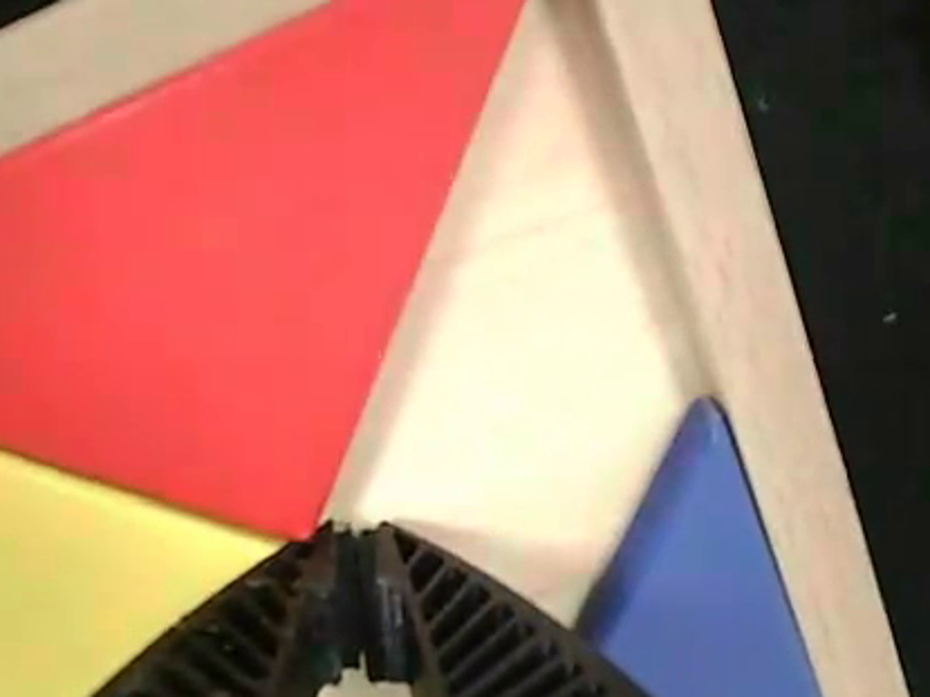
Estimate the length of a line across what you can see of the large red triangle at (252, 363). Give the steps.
Physical size ≈ 4.9 cm
Endpoints: (129, 101), (320, 506)
Apparent size = √((320 − 129)² + (506 − 101)²) = 448 px
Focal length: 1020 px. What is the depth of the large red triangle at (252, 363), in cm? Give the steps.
Depth = focal length × physical size ÷ apparent size = 1020 × 4.9 ÷ 448 = 11.2 cm
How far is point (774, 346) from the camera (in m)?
0.119
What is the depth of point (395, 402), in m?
0.122
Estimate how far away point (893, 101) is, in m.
0.115
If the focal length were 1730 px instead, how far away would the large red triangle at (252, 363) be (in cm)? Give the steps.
Depth = focal length × physical size ÷ apparent size = 1730 × 4.9 ÷ 448 = 18.9 cm
